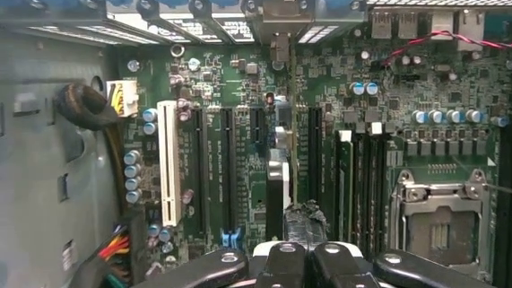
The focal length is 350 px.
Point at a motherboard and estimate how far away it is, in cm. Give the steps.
Location: (381, 139)
Edges: (124, 135), (500, 148)
Span in the image = sqrt((500 - 124)^2 + (148 - 135)^2) = 376 px
True span ≈ 27.4 cm
Distance = focal length * true span / span in the image = 350 * 27.4 / 376 = 25.5 cm
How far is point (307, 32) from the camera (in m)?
0.180
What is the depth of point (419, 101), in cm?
25.5
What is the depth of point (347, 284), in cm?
8.7
